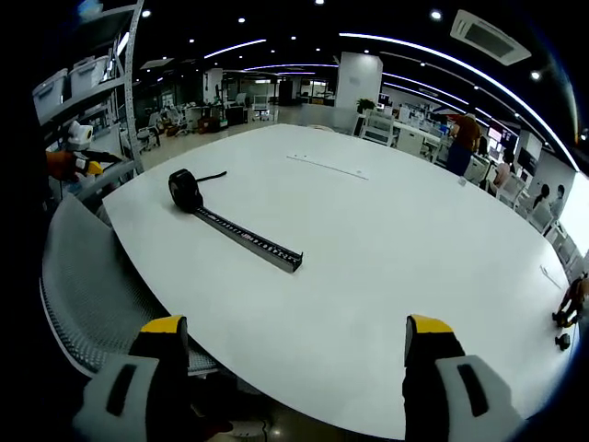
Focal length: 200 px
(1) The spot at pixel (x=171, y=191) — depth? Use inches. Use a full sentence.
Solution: The distance between the lens and the spot at pixel (x=171, y=191) is 15 inches.
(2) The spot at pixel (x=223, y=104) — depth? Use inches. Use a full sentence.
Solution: The distance between the lens and the spot at pixel (x=223, y=104) is 167 inches.
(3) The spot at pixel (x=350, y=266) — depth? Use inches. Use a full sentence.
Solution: The distance between the lens and the spot at pixel (x=350, y=266) is 12 inches.
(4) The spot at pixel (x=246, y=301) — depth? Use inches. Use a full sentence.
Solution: The distance between the lens and the spot at pixel (x=246, y=301) is 10 inches.
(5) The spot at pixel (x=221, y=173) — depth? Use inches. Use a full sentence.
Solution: The distance between the lens and the spot at pixel (x=221, y=173) is 20 inches.
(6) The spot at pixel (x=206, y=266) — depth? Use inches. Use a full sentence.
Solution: The distance between the lens and the spot at pixel (x=206, y=266) is 11 inches.
